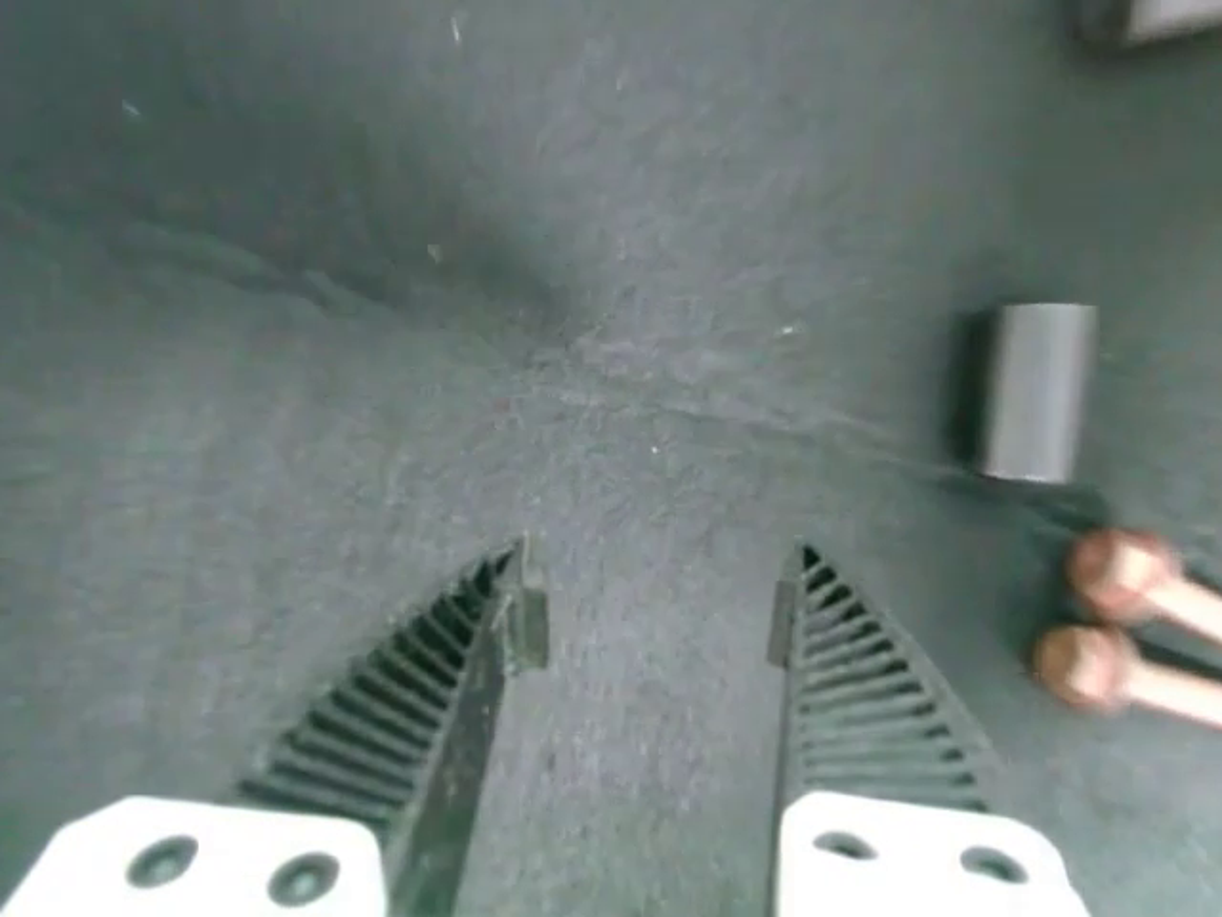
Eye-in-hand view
Whats the length of the grey sleeve seen at (1035,392)
Reply in plain English. I'd put the grey sleeve seen at (1035,392) at 3.3 cm.
Tell me the distance between the grey sleeve seen at (1035,392) and the black cloth seen at (289,287). Reply in plain English. Close to 14.0 cm.
What's the camera depth reading for the black cloth seen at (289,287)? Reply in plain English. Somewhere near 16.4 cm.
